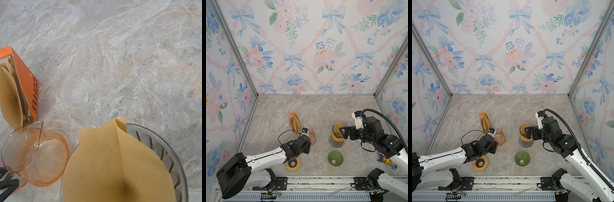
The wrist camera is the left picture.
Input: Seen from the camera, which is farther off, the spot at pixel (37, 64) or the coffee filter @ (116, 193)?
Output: spot at pixel (37, 64)
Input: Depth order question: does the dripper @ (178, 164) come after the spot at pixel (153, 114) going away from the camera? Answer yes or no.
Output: no
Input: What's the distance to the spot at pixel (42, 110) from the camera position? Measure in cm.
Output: 45.1
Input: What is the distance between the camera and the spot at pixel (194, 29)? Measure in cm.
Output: 40.8
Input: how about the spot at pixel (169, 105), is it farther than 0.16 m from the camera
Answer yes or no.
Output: yes
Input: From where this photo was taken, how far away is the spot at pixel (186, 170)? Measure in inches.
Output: 11.4
